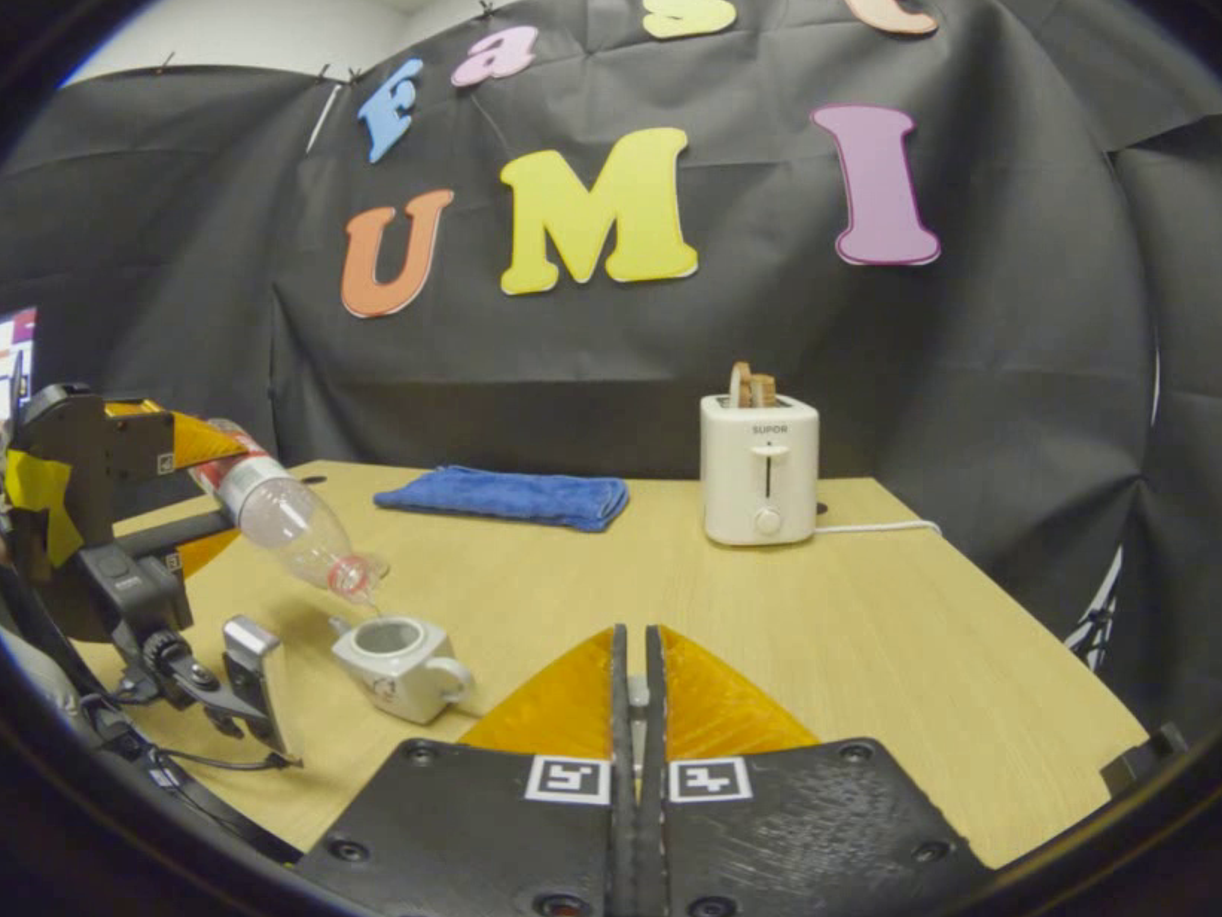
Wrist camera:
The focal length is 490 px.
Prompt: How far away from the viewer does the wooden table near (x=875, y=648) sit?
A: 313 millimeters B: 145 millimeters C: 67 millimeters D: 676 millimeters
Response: A: 313 millimeters

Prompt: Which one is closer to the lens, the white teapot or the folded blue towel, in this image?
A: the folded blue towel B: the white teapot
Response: B: the white teapot

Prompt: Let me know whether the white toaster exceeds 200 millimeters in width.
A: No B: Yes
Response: A: No

